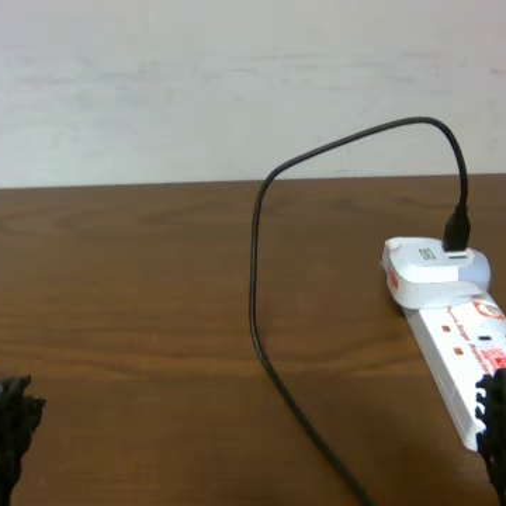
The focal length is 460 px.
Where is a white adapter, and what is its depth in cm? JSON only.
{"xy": [470, 342], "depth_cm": 29.7}
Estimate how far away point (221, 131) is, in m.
0.58
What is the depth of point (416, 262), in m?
0.33
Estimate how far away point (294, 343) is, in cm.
34.5
